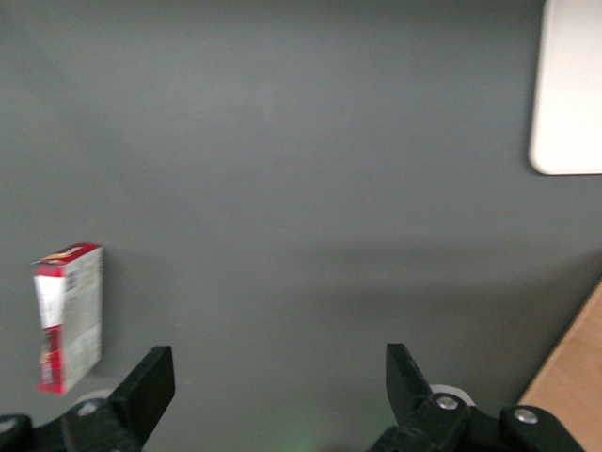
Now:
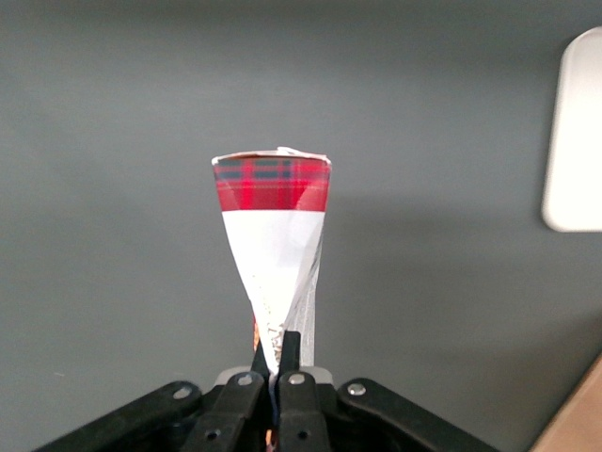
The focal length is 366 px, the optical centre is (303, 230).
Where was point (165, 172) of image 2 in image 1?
[168, 125]
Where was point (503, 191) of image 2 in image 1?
[493, 136]
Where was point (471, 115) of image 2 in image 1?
[461, 62]
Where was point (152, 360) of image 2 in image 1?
[156, 316]
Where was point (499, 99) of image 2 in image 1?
[486, 46]
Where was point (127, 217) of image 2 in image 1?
[131, 170]
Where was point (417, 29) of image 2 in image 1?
out of view
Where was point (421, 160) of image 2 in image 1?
[415, 107]
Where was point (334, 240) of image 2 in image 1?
[333, 188]
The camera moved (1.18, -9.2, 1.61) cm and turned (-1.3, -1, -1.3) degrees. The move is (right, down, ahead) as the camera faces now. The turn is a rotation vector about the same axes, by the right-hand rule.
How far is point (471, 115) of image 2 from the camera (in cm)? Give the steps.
In image 1: (461, 62)
Lens distortion: small
Corrected for the turn = (461, 62) rotated by (1.3, 1, 1.3) degrees = (474, 54)
Parallax in y = 54 - 115 = -61 px
Pixels from centre = 54 - 230 = -176 px
Depth = (focal length · move down - pixels from centre · move ahead) / parallax = (366 · (-9.2) - (-176) · 1.61) / (-61) = (-3367.2 - (-283.36)) / (-61) = -3083.84 / (-61) = 50.6 cm
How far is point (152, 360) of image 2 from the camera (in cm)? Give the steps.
In image 1: (156, 316)
Lens distortion: small
Corrected for the turn = (156, 316) rotated by (1.3, 1, 1.3) degrees = (162, 303)
Parallax in y = 303 - 360 = -57 px
Pixels from centre = 303 - 230 = 73 px
Depth = (focal length · move down - pixels from centre · move ahead) / parallax = (366 · (-9.2) - 73 · 1.61) / (-57) = (-3367.2 - 117.53) / (-57) = -3484.73 / (-57) = 61.1 cm
